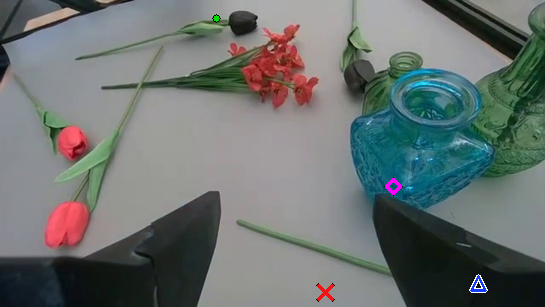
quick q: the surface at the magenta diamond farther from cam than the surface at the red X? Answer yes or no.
No
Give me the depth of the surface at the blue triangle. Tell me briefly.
Approximately 0.060m.
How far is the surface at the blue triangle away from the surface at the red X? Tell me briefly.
0.185m
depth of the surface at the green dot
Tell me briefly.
It's 0.496m away.
